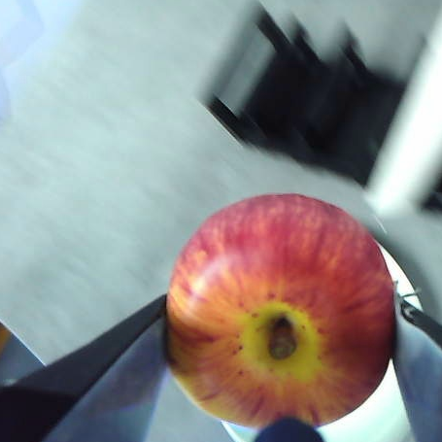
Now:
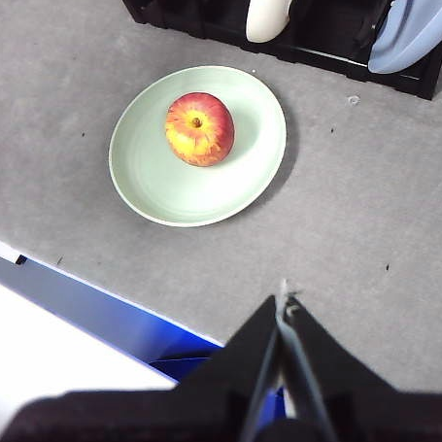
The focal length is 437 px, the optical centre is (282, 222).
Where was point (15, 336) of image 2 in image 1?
out of view
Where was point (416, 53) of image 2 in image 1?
out of view
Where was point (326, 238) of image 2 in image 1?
out of view
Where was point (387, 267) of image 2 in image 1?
out of view
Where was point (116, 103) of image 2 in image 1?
hidden
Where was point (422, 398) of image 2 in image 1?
on the gripper
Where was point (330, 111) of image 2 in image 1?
out of view
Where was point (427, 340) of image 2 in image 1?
out of view
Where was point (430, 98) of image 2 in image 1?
out of view
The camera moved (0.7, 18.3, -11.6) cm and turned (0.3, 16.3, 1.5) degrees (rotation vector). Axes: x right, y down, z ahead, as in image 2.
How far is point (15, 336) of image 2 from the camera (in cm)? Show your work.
Same point in image 1: out of view, so can't triangulate
Depth by eye ≈ 44.6 cm
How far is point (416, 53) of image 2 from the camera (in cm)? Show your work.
Same point in image 1: out of view, so can't triangulate
Depth by eye ≈ 38.0 cm
